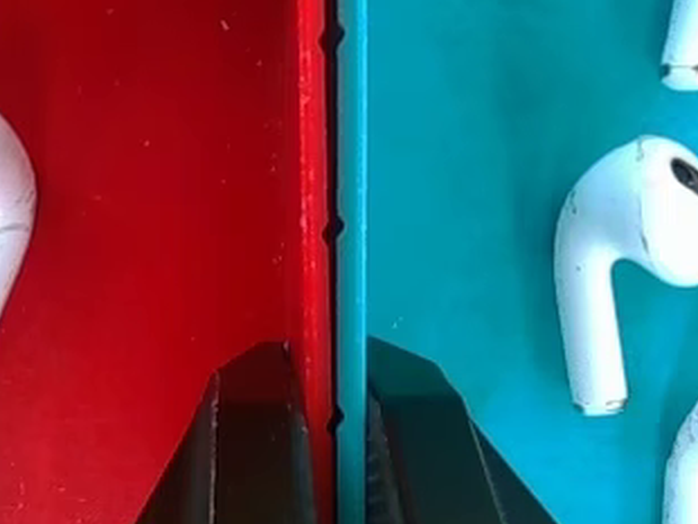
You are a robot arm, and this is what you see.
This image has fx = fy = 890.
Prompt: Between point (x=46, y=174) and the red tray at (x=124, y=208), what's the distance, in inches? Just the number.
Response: 0.5

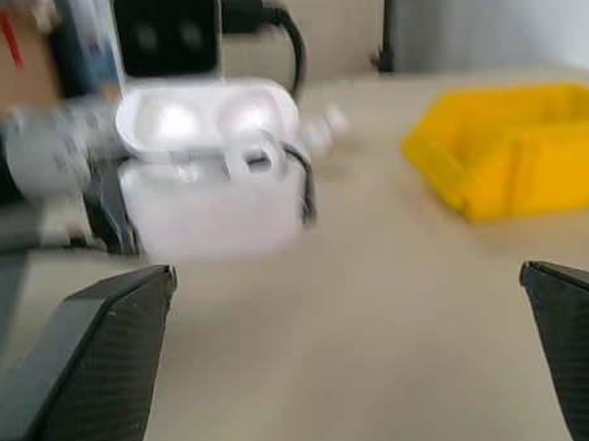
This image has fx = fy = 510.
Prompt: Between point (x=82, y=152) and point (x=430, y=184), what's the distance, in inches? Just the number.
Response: 12.0

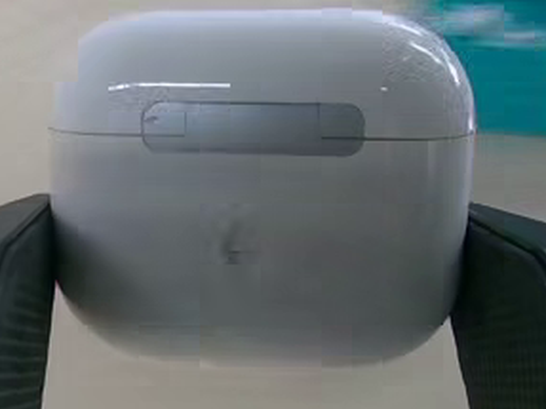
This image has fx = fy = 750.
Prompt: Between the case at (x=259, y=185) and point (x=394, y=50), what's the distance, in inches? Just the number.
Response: 0.9

